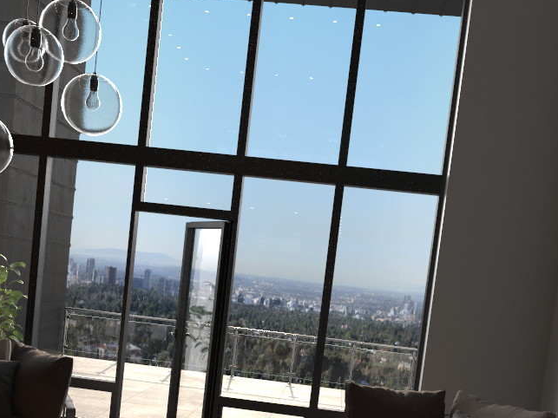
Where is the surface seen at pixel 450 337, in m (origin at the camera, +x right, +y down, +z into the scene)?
(1.40, 1.04, 6.12)

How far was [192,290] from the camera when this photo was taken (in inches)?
280

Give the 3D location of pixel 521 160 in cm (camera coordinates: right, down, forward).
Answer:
(192, -37, 622)

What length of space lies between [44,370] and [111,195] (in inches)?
90.9

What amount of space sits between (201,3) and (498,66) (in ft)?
8.23

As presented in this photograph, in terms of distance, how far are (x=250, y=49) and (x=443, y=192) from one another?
6.53 ft

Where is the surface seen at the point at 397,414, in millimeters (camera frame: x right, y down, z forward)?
(796, 1364, 4966)

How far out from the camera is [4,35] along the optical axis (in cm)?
313

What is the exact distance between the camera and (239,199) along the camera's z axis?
653 centimetres

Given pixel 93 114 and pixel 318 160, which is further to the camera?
pixel 318 160

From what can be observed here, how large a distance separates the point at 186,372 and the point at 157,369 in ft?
13.4

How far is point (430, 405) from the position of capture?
16.7 ft

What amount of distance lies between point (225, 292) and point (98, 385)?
1.38m

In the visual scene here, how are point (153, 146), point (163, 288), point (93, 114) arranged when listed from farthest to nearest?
point (163, 288) > point (153, 146) > point (93, 114)

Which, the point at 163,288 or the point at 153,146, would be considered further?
the point at 163,288

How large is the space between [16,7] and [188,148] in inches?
76.6

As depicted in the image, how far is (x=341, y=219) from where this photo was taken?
6.55m

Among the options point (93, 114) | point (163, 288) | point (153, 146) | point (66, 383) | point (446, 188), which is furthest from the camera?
point (163, 288)

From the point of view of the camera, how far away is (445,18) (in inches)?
262

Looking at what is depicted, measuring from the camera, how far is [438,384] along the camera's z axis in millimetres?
6088

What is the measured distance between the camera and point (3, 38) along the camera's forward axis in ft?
10.3

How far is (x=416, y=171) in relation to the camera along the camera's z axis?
258 inches

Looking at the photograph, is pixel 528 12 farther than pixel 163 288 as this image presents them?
No
